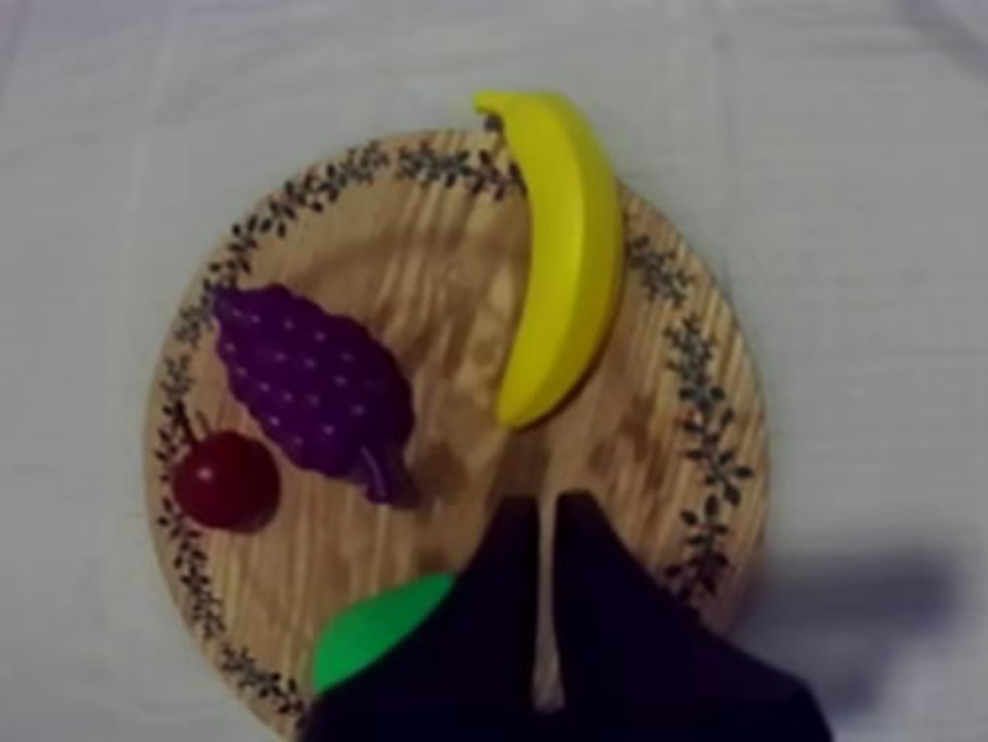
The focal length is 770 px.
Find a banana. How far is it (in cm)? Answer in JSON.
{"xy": [572, 293], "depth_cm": 31.4}
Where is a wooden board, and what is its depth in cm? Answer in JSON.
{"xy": [389, 233], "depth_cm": 39.1}
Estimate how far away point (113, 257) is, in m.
0.456
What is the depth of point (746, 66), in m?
0.344
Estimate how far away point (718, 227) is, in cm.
34.1
